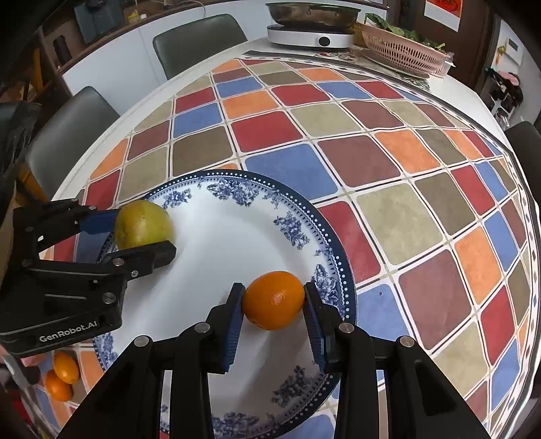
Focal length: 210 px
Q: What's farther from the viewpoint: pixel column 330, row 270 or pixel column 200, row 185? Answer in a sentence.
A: Of pixel column 330, row 270 and pixel column 200, row 185, the camera is farther from pixel column 200, row 185.
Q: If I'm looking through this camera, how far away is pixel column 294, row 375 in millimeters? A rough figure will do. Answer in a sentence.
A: The image puts pixel column 294, row 375 at a depth of 104 mm.
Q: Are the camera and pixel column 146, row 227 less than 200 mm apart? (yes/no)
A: Yes.
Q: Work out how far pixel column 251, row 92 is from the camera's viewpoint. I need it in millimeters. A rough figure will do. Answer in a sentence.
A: From where the picture was taken, pixel column 251, row 92 is about 264 mm away.
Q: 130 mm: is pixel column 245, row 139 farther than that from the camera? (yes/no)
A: Yes.
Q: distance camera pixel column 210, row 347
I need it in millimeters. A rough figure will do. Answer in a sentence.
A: Measured from the camera, pixel column 210, row 347 is 66 mm away.
